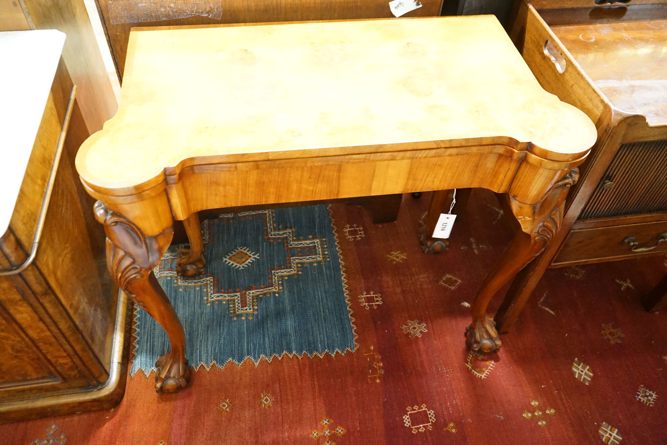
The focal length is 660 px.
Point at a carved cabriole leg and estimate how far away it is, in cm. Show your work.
Pixel: (146, 289)
Edge pixels: (99, 201), (183, 387)
Size in the image = √((183 − 99)² + (387 − 201)²) = 204 px
Real size ≈ 38.0 cm
Depth = focal length × real size ÷ size in the image = 660 × 38.0 ÷ 204 = 122.9 cm
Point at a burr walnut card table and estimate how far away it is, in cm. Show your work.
Pixel: (320, 136)
Edge pixels: (76, 160), (580, 112)
Size in the image = √((580 − 76)² + (160 − 112)²) = 506 px
Real size ≈ 94.0 cm
Depth = focal length × real size ÷ size in the image = 660 × 94.0 ÷ 506 = 122.6 cm
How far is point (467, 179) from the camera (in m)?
1.265
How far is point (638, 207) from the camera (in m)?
1.439
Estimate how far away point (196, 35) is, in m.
1.371
